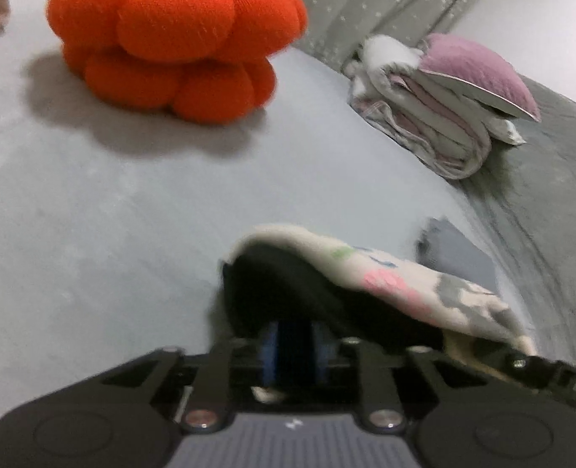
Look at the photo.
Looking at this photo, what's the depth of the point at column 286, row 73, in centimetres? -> Approx. 85.5 cm
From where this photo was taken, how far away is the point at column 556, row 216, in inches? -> Approx. 27.4 in
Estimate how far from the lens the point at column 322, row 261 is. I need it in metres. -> Approx. 0.185 m
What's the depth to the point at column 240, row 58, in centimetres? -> Approx. 33.6 cm
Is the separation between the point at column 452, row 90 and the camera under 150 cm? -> Yes
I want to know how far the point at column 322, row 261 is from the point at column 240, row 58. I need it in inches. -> Approx. 11.3 in
